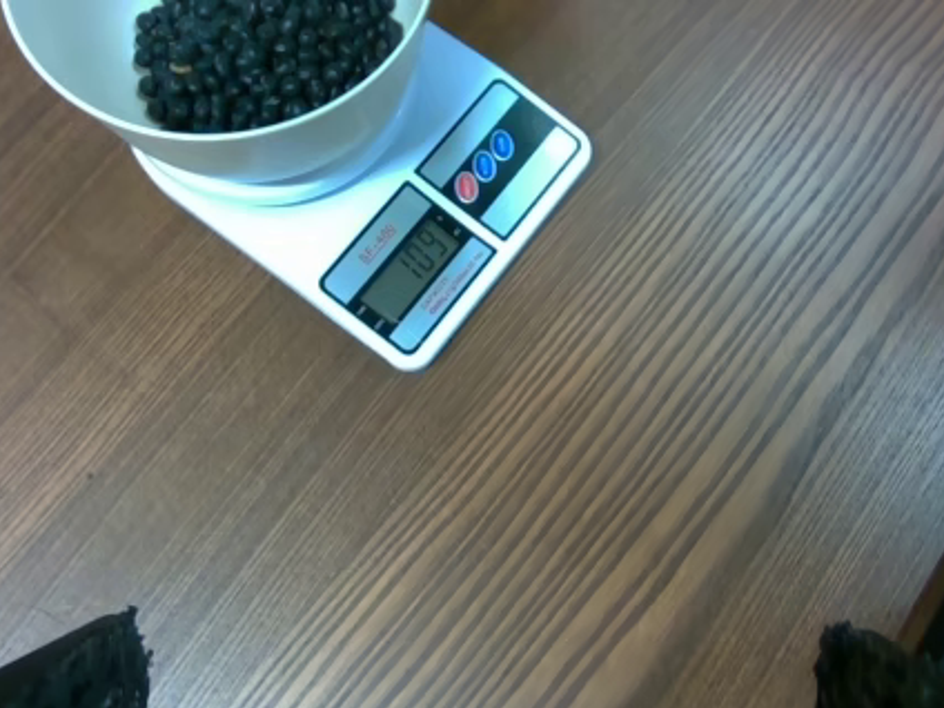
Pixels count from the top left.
The bowl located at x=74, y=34 is how far from the camera? Give it in millimeters.
Answer:
About 298 mm.
From the wrist camera, does the bowl show up left or right of the gripper?
Answer:
Left.
